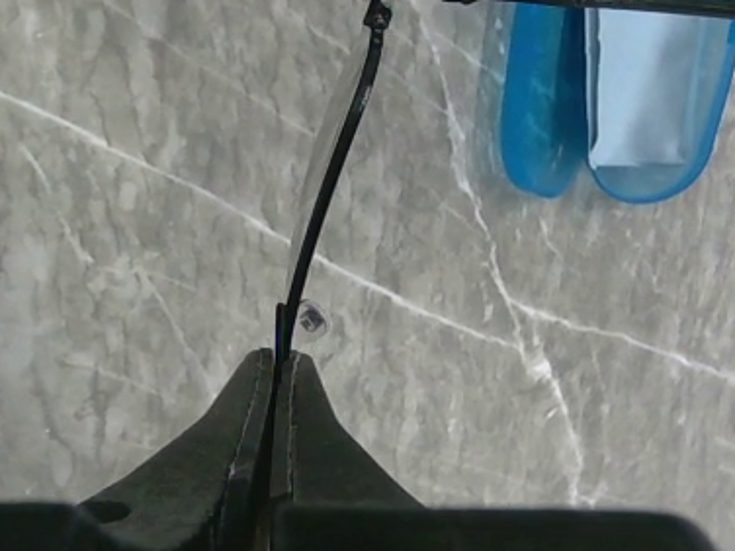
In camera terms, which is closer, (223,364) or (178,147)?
(178,147)

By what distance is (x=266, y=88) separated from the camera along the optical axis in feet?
0.926

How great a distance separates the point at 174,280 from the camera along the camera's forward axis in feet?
0.920

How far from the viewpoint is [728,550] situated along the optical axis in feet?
1.897

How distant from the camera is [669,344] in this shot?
46.8cm

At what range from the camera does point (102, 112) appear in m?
0.251

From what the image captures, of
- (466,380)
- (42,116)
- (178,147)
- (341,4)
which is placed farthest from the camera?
(466,380)

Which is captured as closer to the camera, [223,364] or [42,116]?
[42,116]

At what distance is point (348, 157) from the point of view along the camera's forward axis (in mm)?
310

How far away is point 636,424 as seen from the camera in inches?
18.55

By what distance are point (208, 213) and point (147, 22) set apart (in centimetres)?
7.0

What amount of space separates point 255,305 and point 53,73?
11.5 centimetres

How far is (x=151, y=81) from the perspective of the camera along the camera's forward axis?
0.844 ft

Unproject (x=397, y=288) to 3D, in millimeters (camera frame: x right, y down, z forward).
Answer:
(13, 6, 341)

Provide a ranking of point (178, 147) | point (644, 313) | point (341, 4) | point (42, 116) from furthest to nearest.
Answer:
point (644, 313) → point (341, 4) → point (178, 147) → point (42, 116)

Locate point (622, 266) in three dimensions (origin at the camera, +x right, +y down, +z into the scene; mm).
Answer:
(136, -5, 425)

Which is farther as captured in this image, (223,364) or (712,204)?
(712,204)

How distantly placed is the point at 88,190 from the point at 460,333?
0.188 metres

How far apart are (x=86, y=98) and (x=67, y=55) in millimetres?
15

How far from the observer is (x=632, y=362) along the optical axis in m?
0.452

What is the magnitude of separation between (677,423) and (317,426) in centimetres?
44.6

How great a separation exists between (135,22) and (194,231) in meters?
0.075

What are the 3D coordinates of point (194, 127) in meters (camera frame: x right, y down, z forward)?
(-0.062, -0.052, 0.270)
